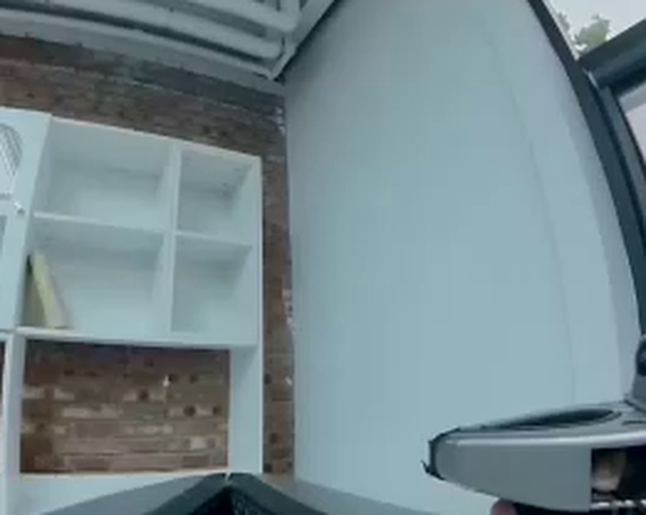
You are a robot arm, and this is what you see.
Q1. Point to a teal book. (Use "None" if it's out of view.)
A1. None

Q2. Let me know the depth of point (243,35). [cm] Roughly is fine. Say it as you would aloud.
A2. one hundred forty-four centimetres

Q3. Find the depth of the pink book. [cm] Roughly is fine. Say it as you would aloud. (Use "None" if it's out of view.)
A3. None

Q4. Find a book and give the pixel. (Use "None" if it's out of view.)
A4. (45,298)

